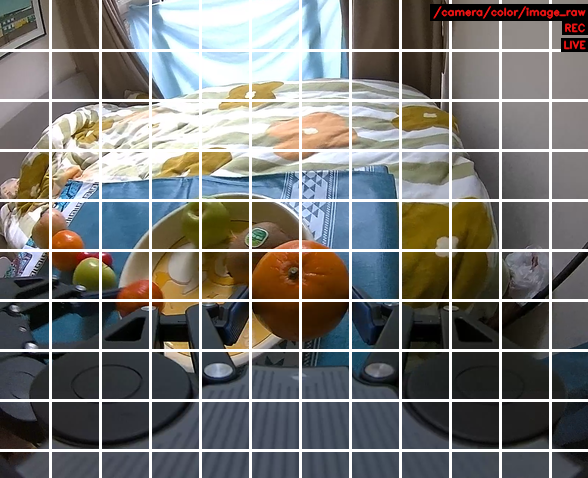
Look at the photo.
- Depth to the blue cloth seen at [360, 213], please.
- Approx. 12.1 inches
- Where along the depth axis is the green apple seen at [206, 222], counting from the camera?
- Approx. 10.5 inches
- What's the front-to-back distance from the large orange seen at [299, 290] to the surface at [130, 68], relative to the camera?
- Approx. 46.9 inches
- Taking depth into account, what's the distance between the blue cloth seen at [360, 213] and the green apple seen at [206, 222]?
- Approx. 6.6 inches
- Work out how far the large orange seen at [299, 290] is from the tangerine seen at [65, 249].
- Approx. 14.1 inches
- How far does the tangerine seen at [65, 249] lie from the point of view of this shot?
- Approx. 10.9 inches
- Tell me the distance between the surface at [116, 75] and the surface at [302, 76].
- Approx. 50.5 inches
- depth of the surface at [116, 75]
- Approx. 53.3 inches
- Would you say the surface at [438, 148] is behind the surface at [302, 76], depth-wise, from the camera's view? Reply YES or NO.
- NO
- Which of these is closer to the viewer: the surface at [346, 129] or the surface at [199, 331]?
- The surface at [199, 331]
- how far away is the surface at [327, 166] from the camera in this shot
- Approx. 28.3 inches
